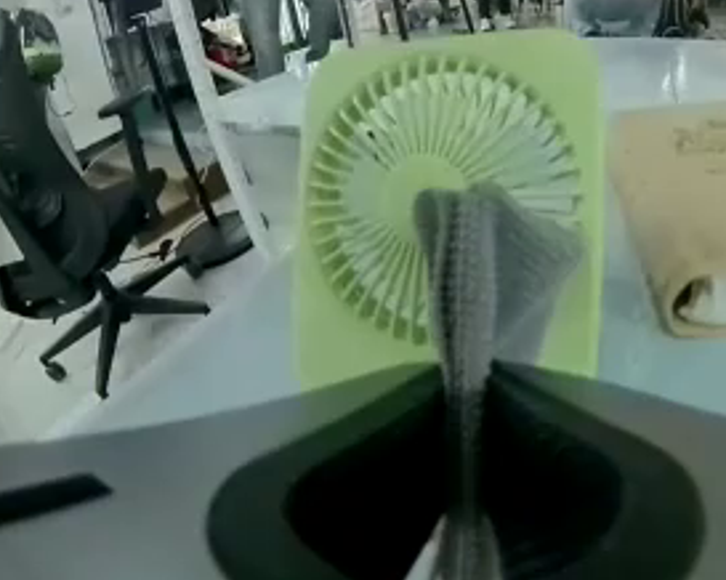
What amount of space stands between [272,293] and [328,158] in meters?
0.139

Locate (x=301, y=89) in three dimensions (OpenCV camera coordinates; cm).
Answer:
(-15.2, -43.0, 81.9)

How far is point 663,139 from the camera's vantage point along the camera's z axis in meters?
0.216

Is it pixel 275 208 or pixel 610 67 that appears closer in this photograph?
pixel 610 67

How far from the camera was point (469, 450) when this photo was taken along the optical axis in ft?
0.340

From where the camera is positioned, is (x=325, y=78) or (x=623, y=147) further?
(x=623, y=147)

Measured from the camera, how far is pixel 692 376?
14.6cm

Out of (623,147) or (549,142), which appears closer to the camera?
(549,142)

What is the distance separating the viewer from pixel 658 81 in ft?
1.445

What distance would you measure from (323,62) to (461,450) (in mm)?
163

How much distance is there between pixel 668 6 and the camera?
1.666 metres

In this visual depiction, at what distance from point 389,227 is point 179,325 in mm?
1408

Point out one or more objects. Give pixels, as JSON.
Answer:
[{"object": "thin grey cloth", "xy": [493, 270]}, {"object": "fan", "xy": [450, 182]}]

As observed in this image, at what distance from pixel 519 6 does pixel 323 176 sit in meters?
4.517

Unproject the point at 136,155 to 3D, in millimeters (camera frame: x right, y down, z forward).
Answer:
(-665, -341, 1084)

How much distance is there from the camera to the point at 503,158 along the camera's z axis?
0.130m

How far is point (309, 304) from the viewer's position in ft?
0.619

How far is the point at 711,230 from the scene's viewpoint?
0.145 m
